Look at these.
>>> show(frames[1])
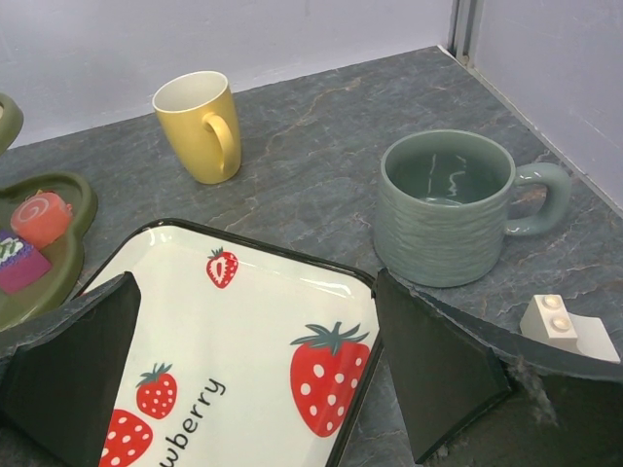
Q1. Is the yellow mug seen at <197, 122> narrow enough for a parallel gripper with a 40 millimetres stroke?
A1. no

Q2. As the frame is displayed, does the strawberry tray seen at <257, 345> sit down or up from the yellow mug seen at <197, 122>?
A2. down

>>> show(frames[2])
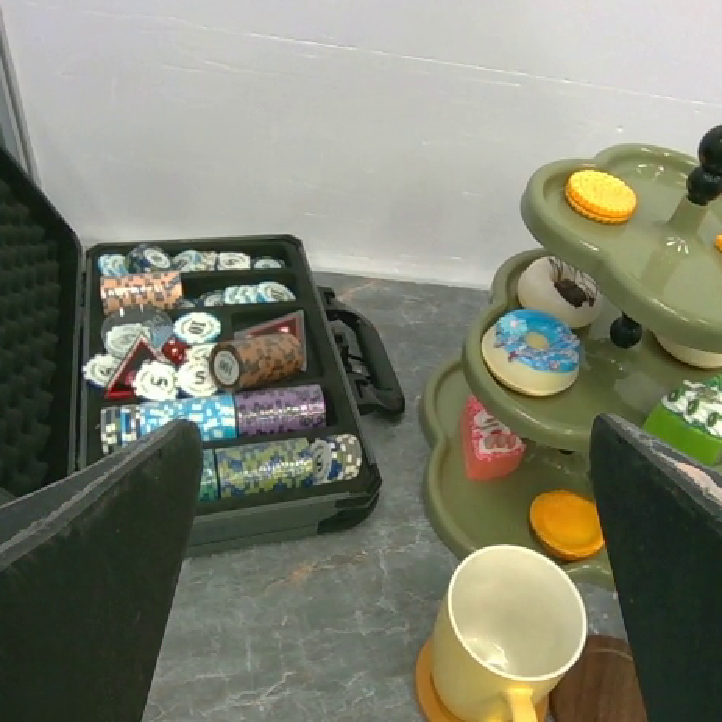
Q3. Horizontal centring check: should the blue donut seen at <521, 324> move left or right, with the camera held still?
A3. left

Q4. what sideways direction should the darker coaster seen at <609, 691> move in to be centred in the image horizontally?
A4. left

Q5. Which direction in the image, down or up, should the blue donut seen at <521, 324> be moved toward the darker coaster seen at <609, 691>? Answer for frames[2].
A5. down

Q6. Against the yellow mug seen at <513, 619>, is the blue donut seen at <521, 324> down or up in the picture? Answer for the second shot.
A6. up

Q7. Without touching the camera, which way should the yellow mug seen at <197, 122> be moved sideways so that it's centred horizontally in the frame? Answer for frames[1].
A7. right

